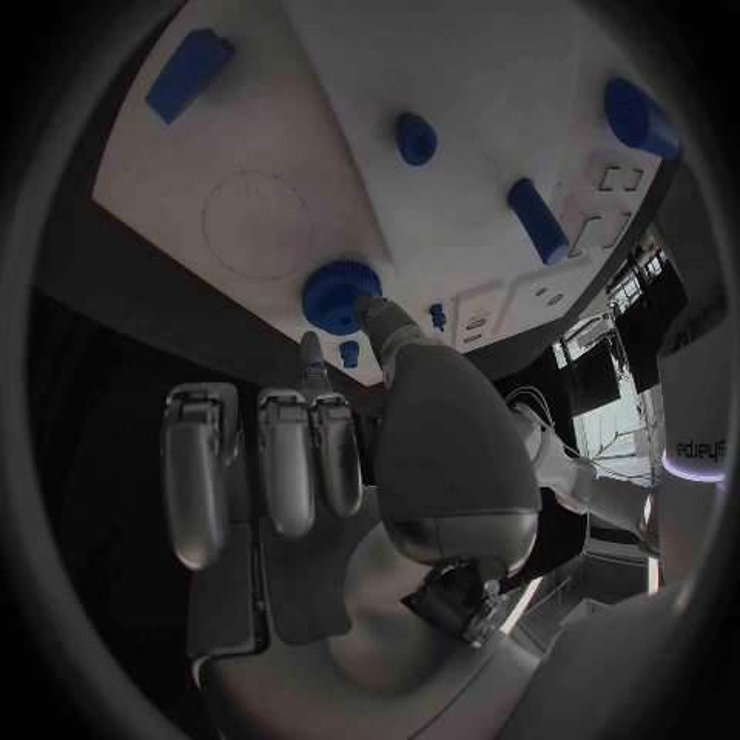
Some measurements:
Estimate the distance from the camera to the disc at (339, 292). 5.2 in
Looking at this photo, would you say point (321, 252) is nearer to the camera than point (293, 359)? True or false? True
What's the depth of point (418, 316) in this frame? 8.1 in
How far does the camera sit from point (253, 184)? 2.8 in
